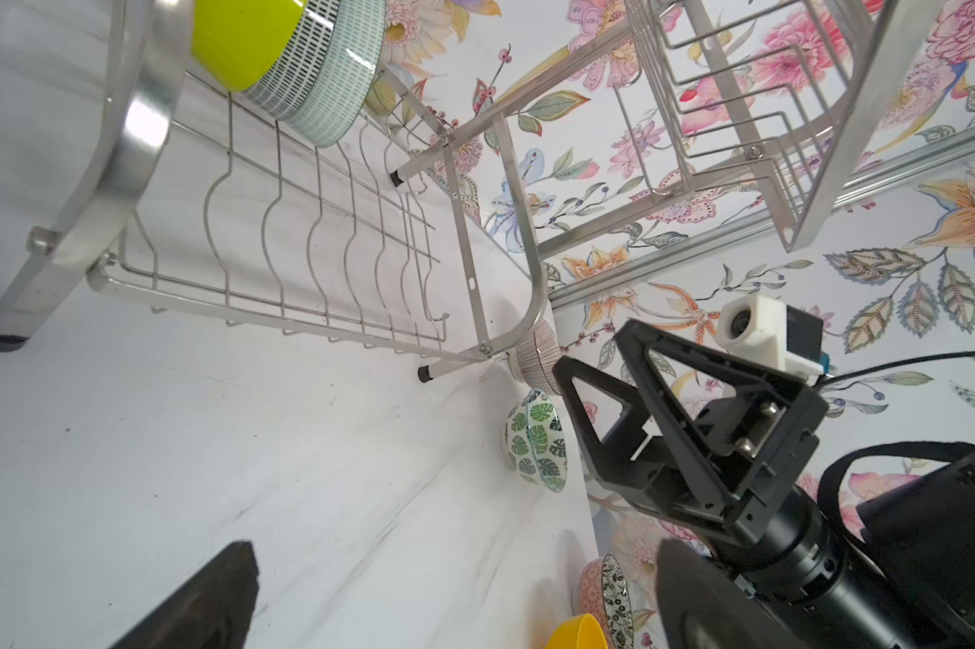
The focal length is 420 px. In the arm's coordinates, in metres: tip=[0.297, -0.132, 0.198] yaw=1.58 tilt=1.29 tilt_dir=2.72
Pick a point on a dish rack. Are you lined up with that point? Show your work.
Dish rack: pixel (268, 277)
Going straight down, the gripper lands at: (99, 603)
Error right in the picture ≈ 0.028 m
Error up in the picture ≈ 0.195 m
Picture right, in the arm's axes = (cos(yaw), sin(yaw)) = (cos(1.58), sin(1.58)) = (-0.009, 1.000)
Picture up, in the arm's axes = (-sin(yaw), cos(yaw)) = (-1.000, -0.009)
Move = error right × picture right + error up × picture up = 0.028 × (-0.009, 1.000) + 0.195 × (-1.000, -0.009) = (-0.195, 0.026) m
Target = tip + move = (0.297, -0.132) + (-0.195, 0.026) = (0.102, -0.106) m
Distance to move = √((-0.195)² + 0.026²) = 0.197 m
Lined up (within 0.02 m)? 0.197 ≥ 0.02, so no
